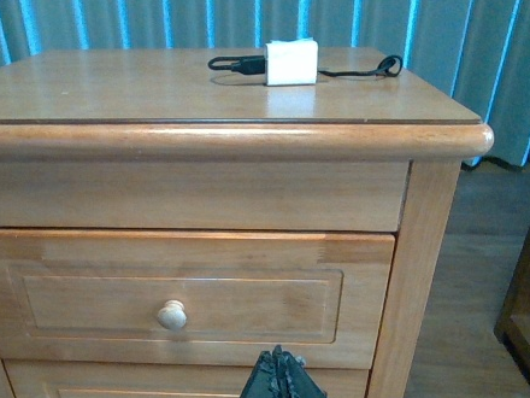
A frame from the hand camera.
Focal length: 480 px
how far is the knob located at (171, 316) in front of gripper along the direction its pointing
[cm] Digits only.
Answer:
25.8
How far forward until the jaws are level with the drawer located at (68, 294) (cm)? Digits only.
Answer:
28.4
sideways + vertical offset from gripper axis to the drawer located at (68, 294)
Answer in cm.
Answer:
left: 15.2, then down: 18.0
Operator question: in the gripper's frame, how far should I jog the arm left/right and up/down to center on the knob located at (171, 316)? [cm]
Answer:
left: 5.5, then down: 18.4
